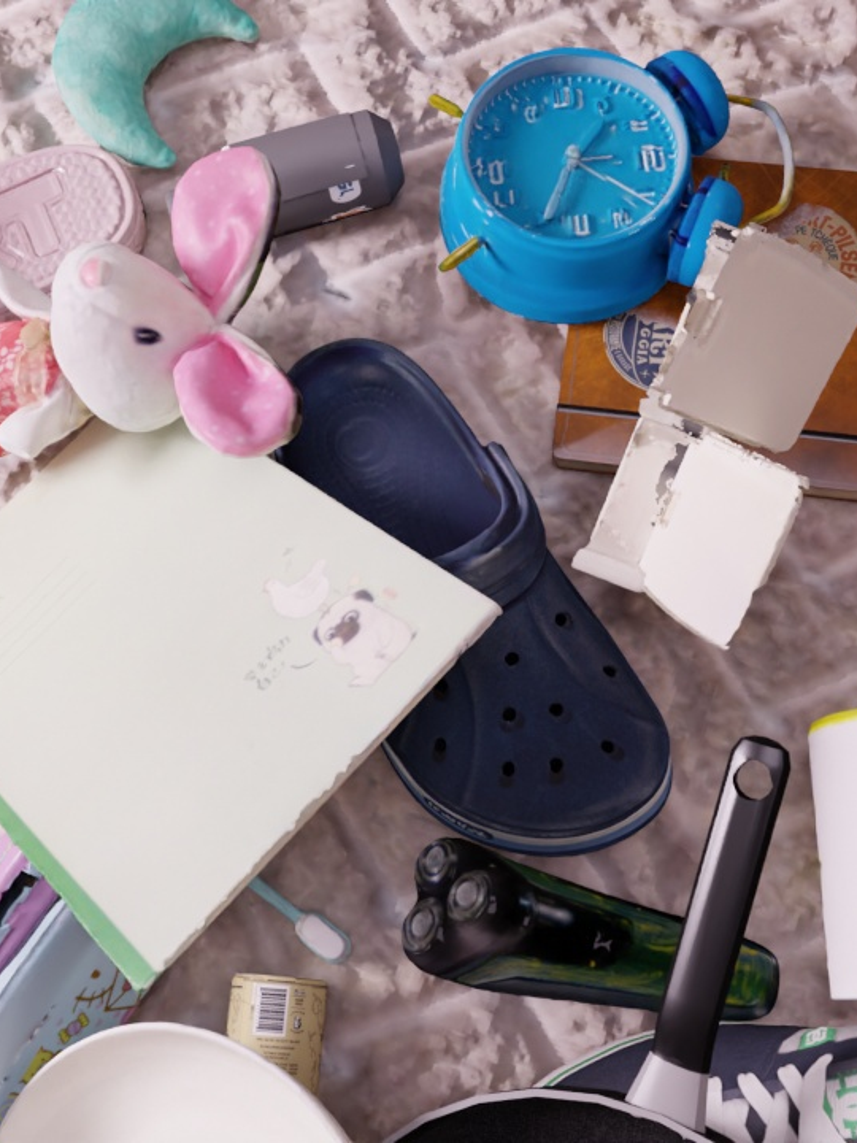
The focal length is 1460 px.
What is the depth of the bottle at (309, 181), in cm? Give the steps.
Opposite edges: (234, 145), (403, 181)
Actual size across the line of sight ~ 8.1 cm
Size in the image = sqrt((403 - 234)**2 + (181 - 145)**2) = 173 px
Distance = focal length * actual size / size in the image = 1460 * 8.1 / 173 = 68.4 cm
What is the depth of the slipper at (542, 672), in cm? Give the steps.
Opposite edges: (304, 355), (591, 853)
Actual size across the line of sight ~ 23.7 cm
Size in the image = sqrt((591 - 304)**2 + (853 - 355)**2) = 575 px
Distance = focal length * actual size / size in the image = 1460 * 23.7 / 575 = 60.2 cm
